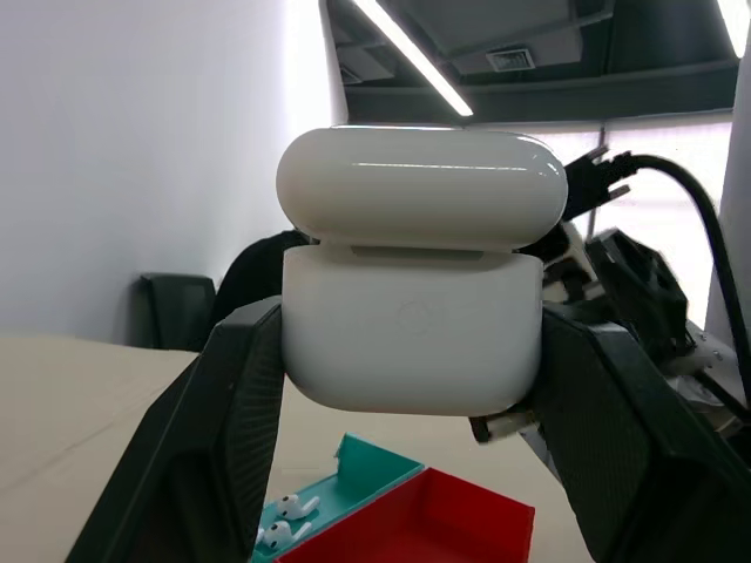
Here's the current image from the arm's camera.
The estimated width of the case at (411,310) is 5.0 cm.
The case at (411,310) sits 8.6 cm from the camera.
